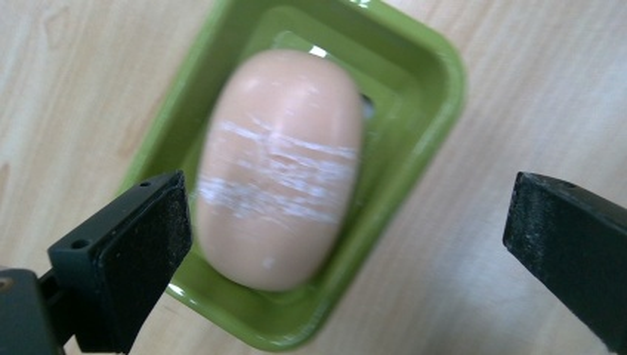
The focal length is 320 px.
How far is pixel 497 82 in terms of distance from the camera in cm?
13.5

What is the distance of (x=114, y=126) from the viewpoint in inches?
6.11

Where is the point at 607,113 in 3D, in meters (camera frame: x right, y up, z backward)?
(0.120, 0.027, -0.131)

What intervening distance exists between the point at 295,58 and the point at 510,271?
0.421 feet

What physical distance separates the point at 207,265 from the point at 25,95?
127 mm

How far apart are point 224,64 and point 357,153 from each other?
0.064 metres

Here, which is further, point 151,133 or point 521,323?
point 521,323

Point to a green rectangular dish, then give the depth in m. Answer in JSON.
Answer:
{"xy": [436, 95], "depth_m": 0.111}

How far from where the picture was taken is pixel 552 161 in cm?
13.5

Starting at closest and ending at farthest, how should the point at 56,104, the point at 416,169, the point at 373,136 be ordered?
the point at 416,169, the point at 373,136, the point at 56,104

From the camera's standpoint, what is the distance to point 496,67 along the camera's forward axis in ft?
0.440

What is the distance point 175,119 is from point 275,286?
0.241ft

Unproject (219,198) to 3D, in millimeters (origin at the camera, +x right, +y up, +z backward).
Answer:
(-34, -8, -117)

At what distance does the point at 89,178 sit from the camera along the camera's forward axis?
0.521 ft

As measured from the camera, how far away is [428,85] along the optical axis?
11.8cm

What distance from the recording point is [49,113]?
0.520 ft

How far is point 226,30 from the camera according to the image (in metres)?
0.119

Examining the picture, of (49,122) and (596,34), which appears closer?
(596,34)
